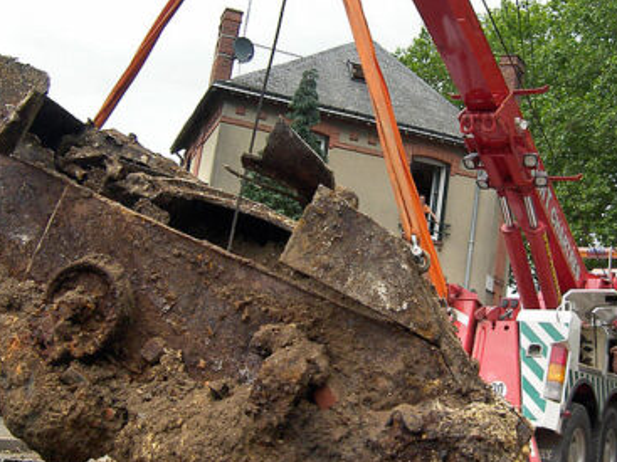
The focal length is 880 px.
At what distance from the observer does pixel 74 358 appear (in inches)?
122

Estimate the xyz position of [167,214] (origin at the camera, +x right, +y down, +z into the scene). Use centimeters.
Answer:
(-54, -7, 346)

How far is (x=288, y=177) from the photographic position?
3510mm

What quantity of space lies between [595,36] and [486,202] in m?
10.1

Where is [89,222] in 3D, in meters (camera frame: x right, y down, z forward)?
(-0.81, -0.03, 3.35)

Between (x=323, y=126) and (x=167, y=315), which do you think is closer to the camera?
(x=167, y=315)

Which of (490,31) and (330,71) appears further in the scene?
(490,31)

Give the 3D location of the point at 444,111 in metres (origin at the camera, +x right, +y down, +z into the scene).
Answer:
(4.02, -3.52, 25.75)

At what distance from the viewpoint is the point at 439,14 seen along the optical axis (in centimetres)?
714

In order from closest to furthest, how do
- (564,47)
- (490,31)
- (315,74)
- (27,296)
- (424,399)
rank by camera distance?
(424,399), (27,296), (315,74), (564,47), (490,31)

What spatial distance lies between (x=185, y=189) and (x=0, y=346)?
95 centimetres

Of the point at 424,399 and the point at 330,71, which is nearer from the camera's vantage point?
the point at 424,399

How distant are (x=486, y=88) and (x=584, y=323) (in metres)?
3.78

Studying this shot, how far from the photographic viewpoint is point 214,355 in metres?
3.03

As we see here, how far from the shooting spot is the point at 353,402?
280 cm

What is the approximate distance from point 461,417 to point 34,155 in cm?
209

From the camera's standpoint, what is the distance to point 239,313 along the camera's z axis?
9.92ft

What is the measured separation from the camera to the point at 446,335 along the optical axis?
2.92 metres

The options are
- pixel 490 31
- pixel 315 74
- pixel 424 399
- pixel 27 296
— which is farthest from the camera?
pixel 490 31

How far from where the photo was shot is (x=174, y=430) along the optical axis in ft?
9.35

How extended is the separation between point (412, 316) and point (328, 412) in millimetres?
403

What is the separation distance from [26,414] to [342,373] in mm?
1103

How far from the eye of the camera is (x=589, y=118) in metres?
27.2
